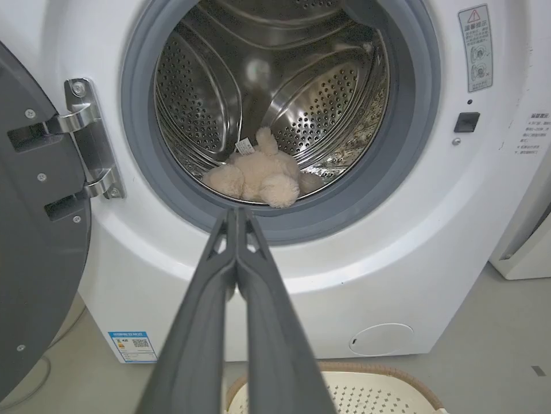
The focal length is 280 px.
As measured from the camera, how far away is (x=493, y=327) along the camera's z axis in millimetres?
667

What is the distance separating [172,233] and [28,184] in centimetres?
18.2

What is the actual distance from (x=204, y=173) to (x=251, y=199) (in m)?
0.095

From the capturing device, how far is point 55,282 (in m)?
0.276

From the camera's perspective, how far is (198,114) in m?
0.476

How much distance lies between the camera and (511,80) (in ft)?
0.978

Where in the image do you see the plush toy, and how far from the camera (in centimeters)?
[258,179], 48.6 centimeters

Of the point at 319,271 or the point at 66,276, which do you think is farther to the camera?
the point at 319,271

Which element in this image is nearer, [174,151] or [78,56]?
[78,56]

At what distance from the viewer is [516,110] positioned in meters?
0.307

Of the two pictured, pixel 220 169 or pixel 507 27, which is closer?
pixel 507 27

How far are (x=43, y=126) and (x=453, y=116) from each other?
0.420m

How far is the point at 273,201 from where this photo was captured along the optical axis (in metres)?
0.448

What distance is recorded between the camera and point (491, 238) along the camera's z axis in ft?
1.341

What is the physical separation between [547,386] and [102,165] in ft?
2.787

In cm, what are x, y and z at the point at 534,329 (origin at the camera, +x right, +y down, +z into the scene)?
(56.7, 27.0, 66.3)

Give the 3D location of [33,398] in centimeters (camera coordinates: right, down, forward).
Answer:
(-46.7, 37.5, 48.3)

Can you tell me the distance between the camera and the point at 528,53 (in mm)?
276
